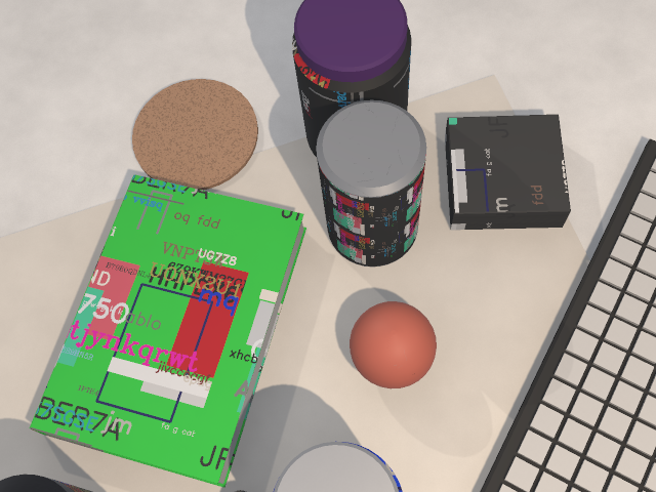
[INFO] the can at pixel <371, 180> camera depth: 0.47m
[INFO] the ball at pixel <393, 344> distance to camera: 0.50m
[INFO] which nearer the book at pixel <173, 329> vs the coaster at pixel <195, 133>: The book
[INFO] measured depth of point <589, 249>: 0.58m
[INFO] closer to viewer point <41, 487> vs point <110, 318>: Point <41, 487>
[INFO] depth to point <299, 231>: 0.58m
